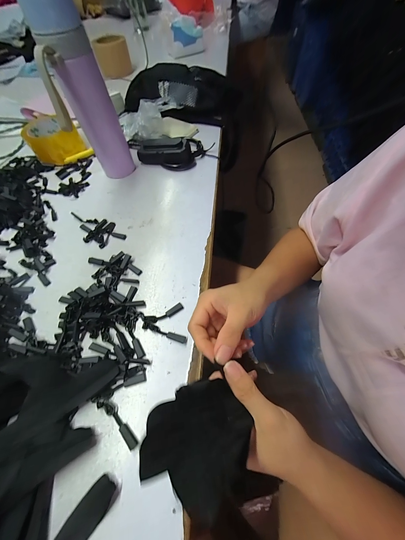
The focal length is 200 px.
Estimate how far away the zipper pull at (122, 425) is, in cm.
20.9
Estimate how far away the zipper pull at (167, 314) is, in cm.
26.5
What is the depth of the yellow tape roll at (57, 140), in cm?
44.6
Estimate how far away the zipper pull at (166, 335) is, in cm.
25.3
